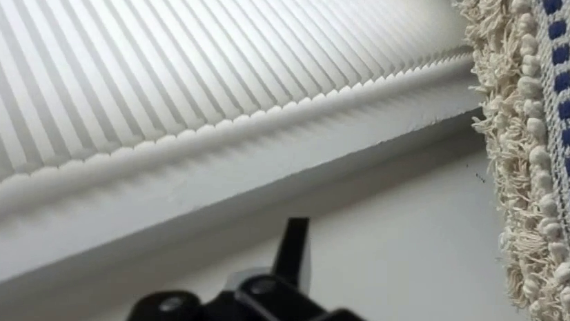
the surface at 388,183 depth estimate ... 65.8 centimeters
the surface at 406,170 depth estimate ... 67.5 centimeters
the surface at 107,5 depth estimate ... 67.7 centimeters
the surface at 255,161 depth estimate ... 59.0 centimeters
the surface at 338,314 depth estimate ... 9.6 centimeters
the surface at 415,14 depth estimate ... 82.0 centimeters
